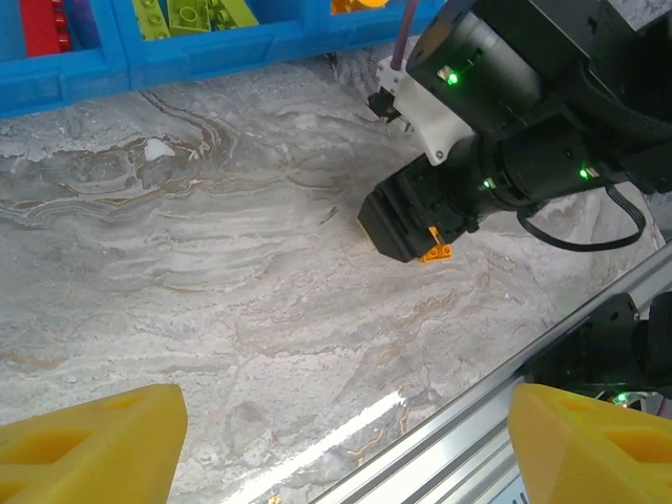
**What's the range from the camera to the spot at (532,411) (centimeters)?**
about 8.2 centimeters

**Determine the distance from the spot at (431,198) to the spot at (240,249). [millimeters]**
about 152 millimeters

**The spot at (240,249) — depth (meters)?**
about 0.327 meters

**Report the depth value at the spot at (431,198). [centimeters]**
about 28.5 centimeters

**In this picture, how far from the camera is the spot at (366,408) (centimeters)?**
about 33.6 centimeters

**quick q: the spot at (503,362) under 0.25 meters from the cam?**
nope

